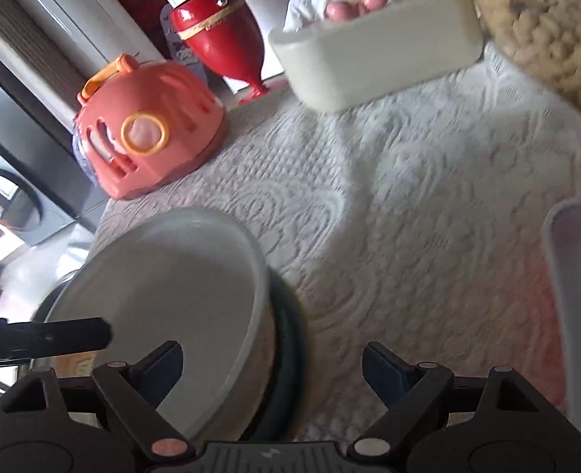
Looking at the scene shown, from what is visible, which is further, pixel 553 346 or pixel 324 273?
pixel 324 273

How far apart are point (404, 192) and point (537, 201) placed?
0.348 feet

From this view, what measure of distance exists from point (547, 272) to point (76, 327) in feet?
0.919

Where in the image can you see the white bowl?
[175,305]

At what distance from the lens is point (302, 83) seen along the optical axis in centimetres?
33.9

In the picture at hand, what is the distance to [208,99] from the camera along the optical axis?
0.397m

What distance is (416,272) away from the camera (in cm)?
21.6

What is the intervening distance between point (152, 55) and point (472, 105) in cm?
143.8

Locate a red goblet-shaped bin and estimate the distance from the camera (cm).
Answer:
[221, 42], 95.6 cm

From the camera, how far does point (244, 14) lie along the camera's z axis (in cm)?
93.5

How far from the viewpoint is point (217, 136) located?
0.409 meters

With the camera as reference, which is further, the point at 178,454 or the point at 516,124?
the point at 516,124

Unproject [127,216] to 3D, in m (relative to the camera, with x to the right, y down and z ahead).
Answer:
(-0.223, -0.031, 0.434)

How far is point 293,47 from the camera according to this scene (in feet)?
0.968

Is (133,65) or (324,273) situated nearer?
(324,273)

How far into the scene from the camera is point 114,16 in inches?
42.32

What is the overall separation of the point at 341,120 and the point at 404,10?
137 mm

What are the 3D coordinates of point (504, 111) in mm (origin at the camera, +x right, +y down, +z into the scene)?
(195, -117, 254)

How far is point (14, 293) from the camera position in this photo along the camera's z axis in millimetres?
1556
